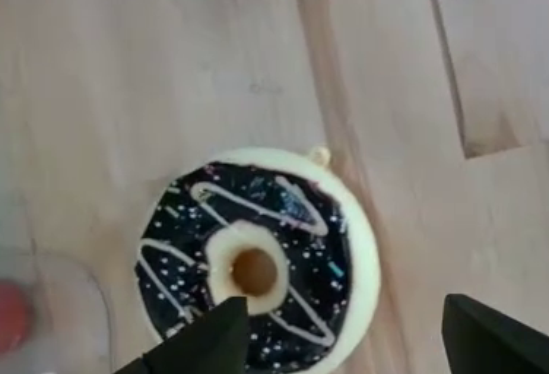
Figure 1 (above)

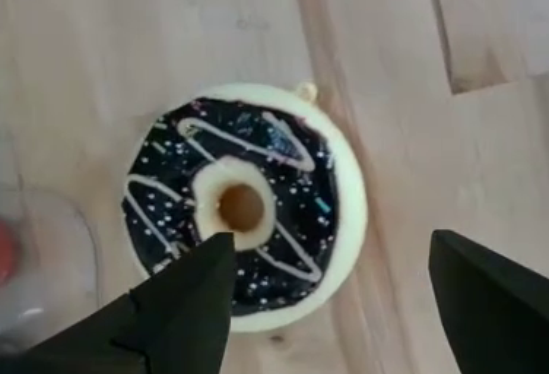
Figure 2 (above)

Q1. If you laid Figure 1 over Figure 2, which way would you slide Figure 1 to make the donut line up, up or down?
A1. Up.

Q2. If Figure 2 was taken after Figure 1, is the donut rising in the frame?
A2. Yes.

